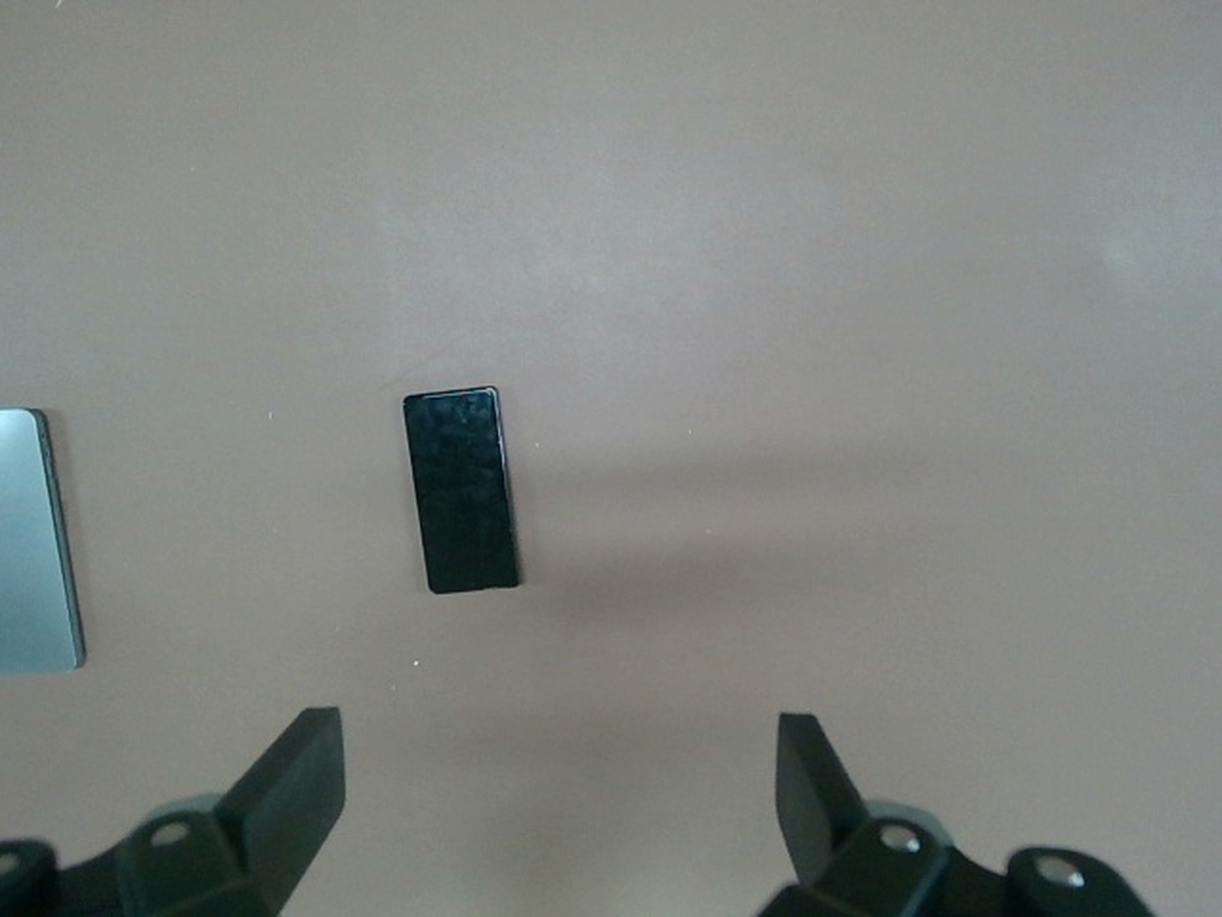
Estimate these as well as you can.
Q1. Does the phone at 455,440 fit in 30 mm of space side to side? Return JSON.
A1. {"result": false}

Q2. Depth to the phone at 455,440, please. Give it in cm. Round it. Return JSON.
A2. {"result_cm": 56}

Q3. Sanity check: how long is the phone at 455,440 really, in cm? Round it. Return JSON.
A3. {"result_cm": 16}

